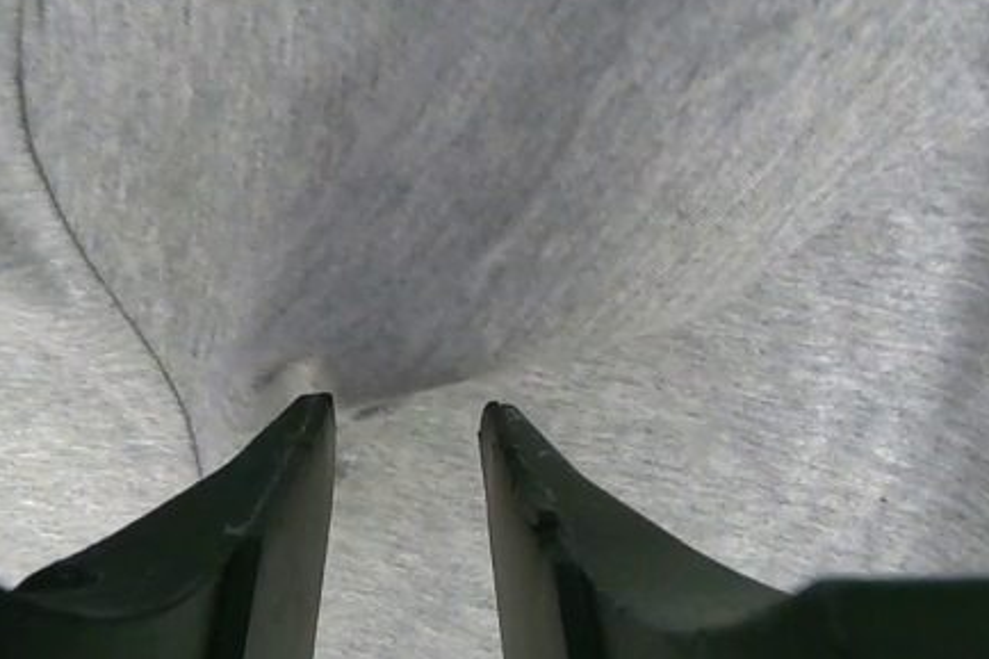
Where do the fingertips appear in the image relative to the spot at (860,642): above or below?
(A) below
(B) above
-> B
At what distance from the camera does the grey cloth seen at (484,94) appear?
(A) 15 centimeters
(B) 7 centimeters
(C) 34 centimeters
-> A
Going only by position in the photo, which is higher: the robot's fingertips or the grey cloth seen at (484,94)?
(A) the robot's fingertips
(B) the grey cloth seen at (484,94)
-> B
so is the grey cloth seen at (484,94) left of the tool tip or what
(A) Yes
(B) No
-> B
